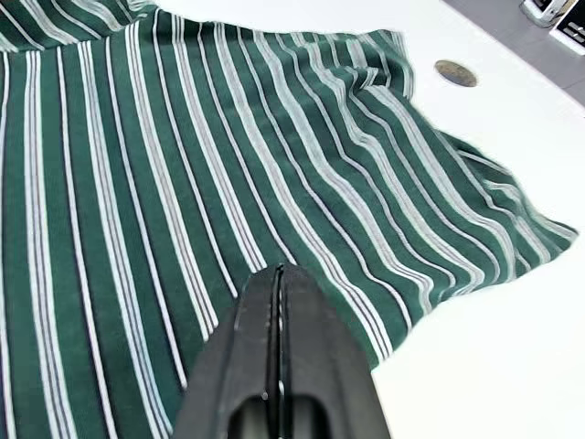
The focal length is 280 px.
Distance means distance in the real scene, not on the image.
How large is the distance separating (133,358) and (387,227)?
149 mm

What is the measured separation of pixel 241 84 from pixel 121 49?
0.10m

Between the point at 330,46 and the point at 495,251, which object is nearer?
the point at 495,251

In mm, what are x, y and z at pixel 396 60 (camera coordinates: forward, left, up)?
(259, -98, 163)

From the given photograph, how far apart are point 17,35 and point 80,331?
0.24 meters

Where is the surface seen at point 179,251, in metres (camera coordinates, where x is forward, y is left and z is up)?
(0.147, 0.059, -0.008)

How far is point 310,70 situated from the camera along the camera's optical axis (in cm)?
23.8

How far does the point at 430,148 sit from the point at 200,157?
16.8 centimetres

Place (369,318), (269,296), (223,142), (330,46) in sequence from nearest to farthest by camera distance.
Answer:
(269,296)
(369,318)
(223,142)
(330,46)

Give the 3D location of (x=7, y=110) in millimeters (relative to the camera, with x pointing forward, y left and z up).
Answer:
(178, 187, 83)

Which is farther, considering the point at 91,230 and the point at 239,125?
the point at 239,125

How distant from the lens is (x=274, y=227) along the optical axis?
0.541ft

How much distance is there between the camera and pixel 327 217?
172 millimetres

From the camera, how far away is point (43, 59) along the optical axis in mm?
204

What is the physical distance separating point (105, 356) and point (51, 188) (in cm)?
10.0

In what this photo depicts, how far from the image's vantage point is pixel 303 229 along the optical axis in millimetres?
167

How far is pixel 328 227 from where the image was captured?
0.17m

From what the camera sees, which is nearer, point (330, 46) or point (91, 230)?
point (91, 230)

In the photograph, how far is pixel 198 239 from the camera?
0.500 feet

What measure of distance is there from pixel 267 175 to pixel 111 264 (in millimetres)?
102

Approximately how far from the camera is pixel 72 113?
0.604 feet

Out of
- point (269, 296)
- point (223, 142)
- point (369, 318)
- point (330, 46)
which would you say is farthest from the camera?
point (330, 46)

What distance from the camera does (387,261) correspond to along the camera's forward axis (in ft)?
0.52
